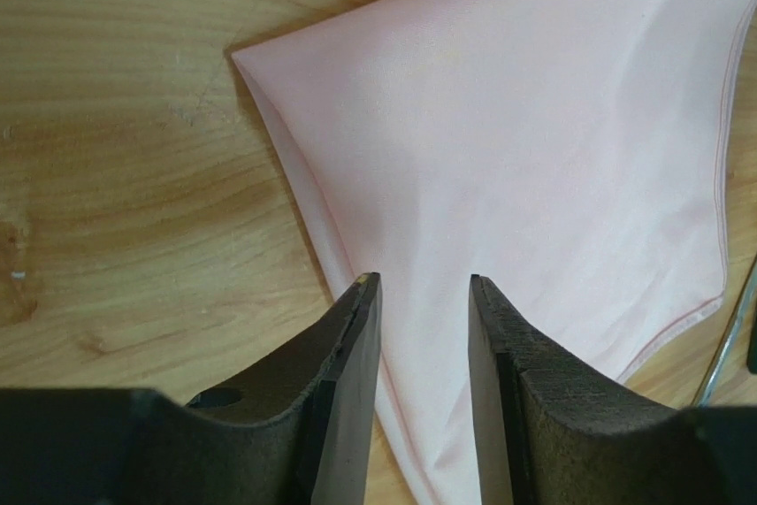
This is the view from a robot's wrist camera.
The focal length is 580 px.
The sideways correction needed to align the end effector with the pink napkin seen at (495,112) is 0.025 m right.
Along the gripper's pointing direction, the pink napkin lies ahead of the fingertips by 0.085 m.
